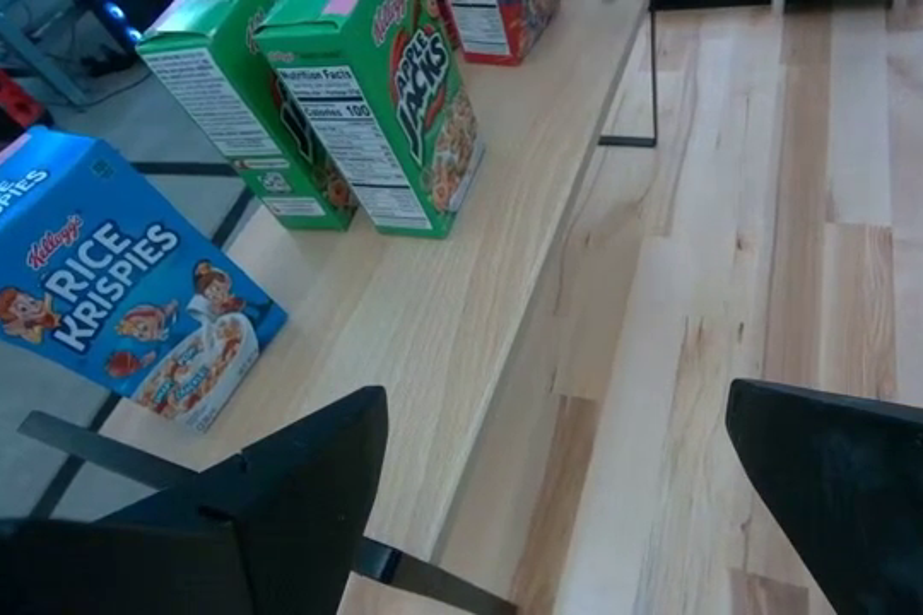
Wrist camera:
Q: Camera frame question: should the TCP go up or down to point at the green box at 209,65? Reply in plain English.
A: Judging by the wrist camera, the tool tip reaches alignment with the green box at 209,65 by moving up.
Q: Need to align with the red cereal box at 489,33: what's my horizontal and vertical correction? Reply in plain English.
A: To point right at the red cereal box at 489,33, I need to shift 0.021 meters left and 0.103 meters up.
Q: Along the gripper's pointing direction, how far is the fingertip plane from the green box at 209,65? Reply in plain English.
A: Moving straight along its axis, the tool tip reaches the level of the green box at 209,65 after 0.157 meters.
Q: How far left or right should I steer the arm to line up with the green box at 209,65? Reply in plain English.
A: The sideways correction needed to align the end effector with the green box at 209,65 is 0.136 meters left.
